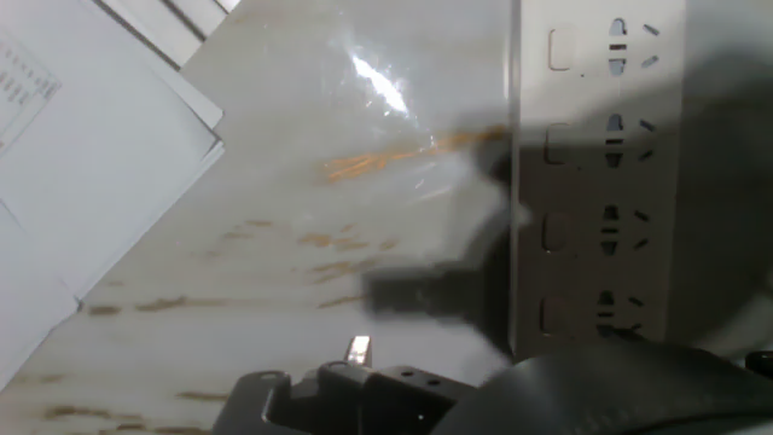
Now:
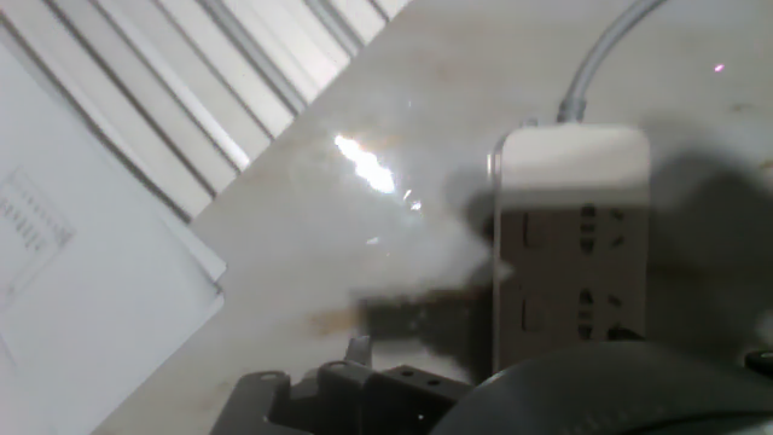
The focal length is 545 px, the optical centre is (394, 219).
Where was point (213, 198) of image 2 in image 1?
[202, 42]
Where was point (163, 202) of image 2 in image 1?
[149, 47]
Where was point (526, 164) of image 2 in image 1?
out of view
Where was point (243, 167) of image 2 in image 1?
[231, 7]
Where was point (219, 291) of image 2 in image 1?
[217, 140]
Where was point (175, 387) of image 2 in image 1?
[178, 245]
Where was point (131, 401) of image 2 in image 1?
[134, 261]
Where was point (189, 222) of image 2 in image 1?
[179, 69]
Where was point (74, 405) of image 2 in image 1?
[76, 266]
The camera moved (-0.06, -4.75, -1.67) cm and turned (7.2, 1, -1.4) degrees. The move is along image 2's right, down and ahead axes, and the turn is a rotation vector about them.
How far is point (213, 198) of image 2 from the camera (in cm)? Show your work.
Match in image 1: (202, 42)
Lens distortion: small
Without the rotation = (202, 42) rotated by (-7.2, -1, 1.4) degrees = (201, 110)
Parallax in y = 110 - 198 = -88 px
Pixels from centre = 110 - 219 = -109 px
Depth = (focal length * move down - pixels from centre * move ahead) / parallax = (545 * (-4.75) - (-109) * (-1.67)) / (-88) = (-2588.75 - 182.03) / (-88) = -2770.78 / (-88) = 31.5 cm
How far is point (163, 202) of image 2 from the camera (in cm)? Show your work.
Match in image 1: (149, 47)
Lens distortion: small
Without the rotation = (149, 47) rotated by (-7.2, -1, 1.4) degrees = (149, 113)
Parallax in y = 113 - 202 = -89 px
Pixels from centre = 113 - 219 = -106 px
Depth = (focal length * move down - pixels from centre * move ahead) / parallax = (545 * (-4.75) - (-106) * (-1.67)) / (-89) = (-2588.75 - 177.02) / (-89) = -2765.77 / (-89) = 31.1 cm
